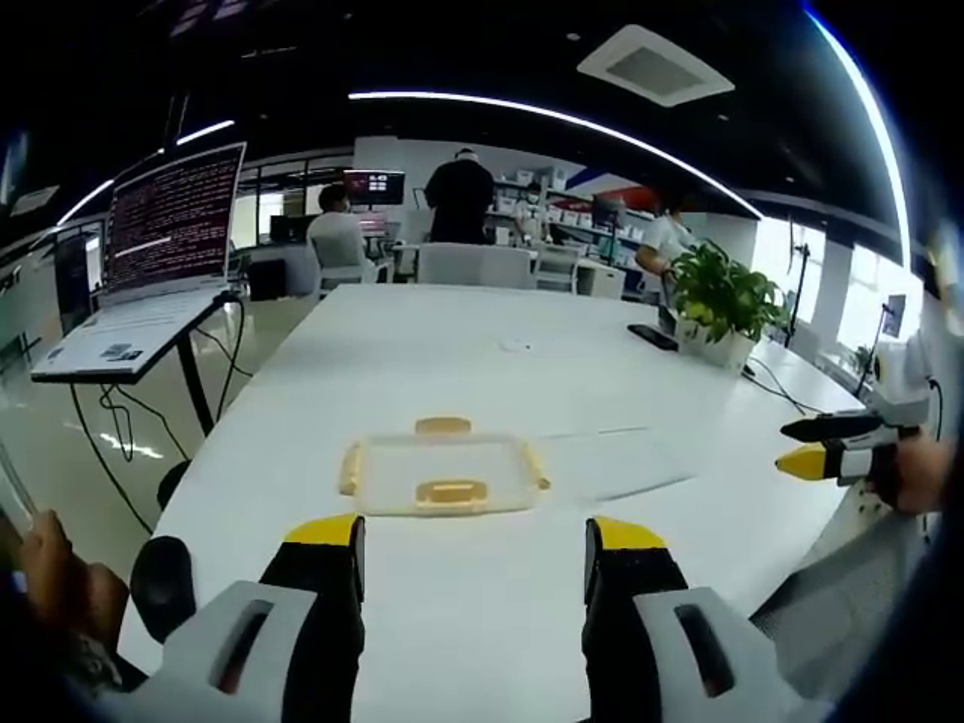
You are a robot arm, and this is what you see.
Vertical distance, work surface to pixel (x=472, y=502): 0.6 in
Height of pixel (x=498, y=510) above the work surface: 0.0 in
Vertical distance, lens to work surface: 9.2 in
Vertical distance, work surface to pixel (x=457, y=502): 0.7 in
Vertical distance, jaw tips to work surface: 5.2 in
